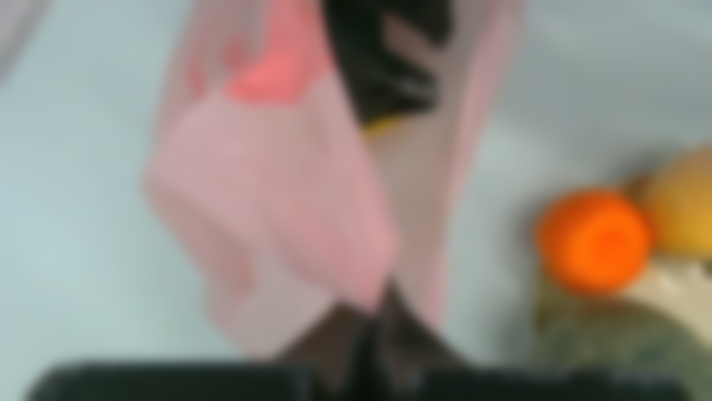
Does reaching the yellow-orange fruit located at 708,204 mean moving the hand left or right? right
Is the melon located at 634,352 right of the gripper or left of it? right
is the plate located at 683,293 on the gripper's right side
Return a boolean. true
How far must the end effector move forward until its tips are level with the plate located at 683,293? 97 mm
